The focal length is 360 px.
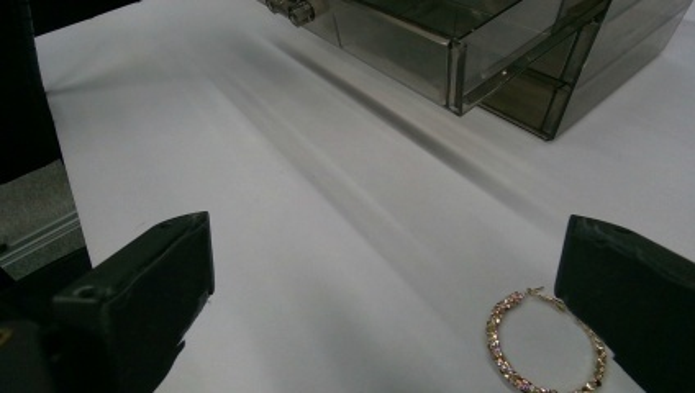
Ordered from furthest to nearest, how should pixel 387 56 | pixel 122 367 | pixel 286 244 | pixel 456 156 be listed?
pixel 456 156, pixel 286 244, pixel 387 56, pixel 122 367

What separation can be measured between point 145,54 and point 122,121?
0.380 feet

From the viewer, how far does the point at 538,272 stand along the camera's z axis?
161 mm

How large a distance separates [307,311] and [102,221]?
149 mm

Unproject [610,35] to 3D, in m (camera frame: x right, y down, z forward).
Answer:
(0.128, -0.079, 0.172)

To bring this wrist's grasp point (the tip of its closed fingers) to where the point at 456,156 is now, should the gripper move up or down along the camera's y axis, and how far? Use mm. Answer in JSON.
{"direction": "up", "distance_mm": 31}

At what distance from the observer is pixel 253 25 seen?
14.66 inches

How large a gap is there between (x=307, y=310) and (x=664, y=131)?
225 mm

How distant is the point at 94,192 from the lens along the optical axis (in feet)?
0.78

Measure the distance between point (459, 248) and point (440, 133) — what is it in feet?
0.28

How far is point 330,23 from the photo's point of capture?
0.574 ft

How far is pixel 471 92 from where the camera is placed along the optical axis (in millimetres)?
134

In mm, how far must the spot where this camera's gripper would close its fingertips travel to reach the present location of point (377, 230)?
77

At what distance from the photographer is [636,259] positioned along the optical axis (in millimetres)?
68

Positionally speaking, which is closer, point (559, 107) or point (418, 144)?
point (559, 107)

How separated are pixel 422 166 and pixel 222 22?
1.010 ft

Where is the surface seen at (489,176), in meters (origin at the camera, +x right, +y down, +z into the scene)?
(0.080, -0.012, 0.201)

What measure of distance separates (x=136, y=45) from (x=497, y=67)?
0.39 meters

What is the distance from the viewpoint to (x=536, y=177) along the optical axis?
196 mm

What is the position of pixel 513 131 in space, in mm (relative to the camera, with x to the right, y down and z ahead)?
(104, -40, 221)

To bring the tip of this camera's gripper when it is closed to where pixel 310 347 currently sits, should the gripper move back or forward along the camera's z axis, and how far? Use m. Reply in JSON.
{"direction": "forward", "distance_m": 0.042}

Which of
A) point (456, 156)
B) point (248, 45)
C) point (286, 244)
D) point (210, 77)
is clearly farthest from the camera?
point (248, 45)

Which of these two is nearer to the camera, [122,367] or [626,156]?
[122,367]

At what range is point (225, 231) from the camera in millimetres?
202

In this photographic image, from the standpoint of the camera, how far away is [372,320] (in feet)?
0.52

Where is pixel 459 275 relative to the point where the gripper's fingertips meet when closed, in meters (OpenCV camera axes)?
(0.044, 0.030, 0.053)

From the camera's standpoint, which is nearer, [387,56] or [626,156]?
[387,56]
